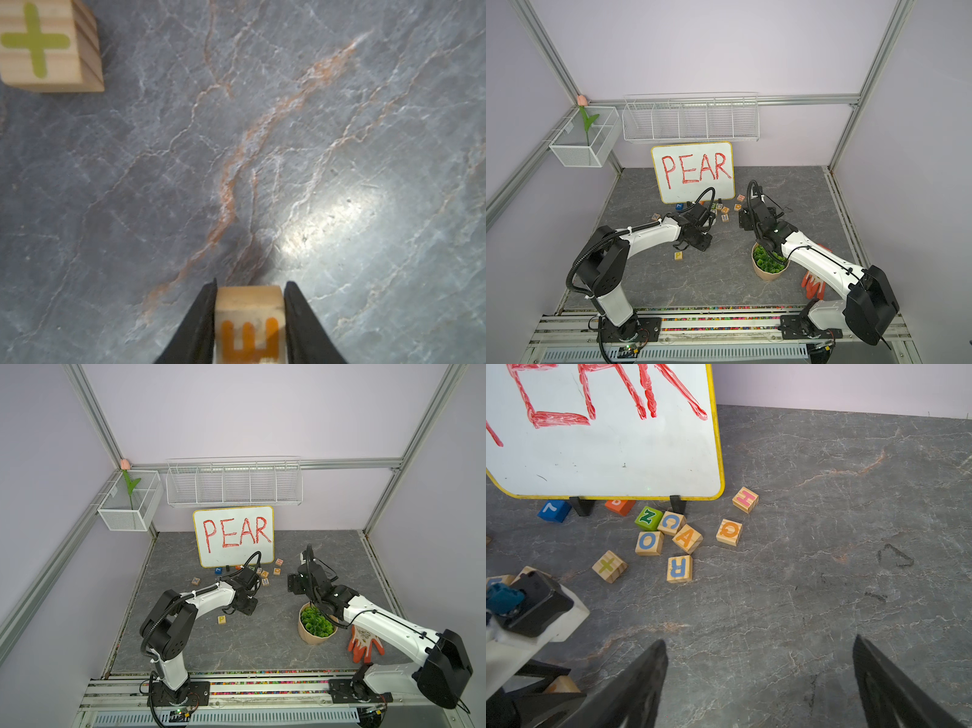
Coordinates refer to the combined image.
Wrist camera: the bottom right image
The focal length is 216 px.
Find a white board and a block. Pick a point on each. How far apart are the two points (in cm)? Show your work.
White board: pixel (599, 453), depth ≈ 29.3 cm
Block: pixel (687, 538), depth ≈ 30.8 cm
Gap in the image plane ≈ 15.8 cm
Depth gap = 30.8 - 29.3 = 1.5 cm
Distance = √(gap in the image plane² + depth gap²) = √(15.8² + 1.5²) = 15.9 cm
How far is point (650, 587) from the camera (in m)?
0.292
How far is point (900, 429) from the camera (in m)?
0.422
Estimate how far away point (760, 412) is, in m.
0.449
